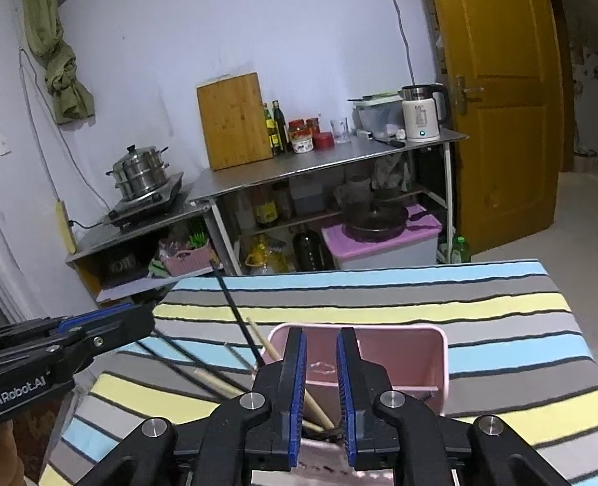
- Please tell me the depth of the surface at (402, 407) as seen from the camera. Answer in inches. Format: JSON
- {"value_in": 2.8}
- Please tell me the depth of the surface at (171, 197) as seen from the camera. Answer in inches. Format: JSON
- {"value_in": 49.2}
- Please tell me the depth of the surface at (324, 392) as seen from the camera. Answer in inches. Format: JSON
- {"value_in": 9.1}
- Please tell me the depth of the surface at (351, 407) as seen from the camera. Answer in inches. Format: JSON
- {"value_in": 3.0}
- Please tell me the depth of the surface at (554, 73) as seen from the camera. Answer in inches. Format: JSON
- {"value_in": 46.0}
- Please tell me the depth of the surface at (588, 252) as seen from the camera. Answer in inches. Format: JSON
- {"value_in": 52.3}
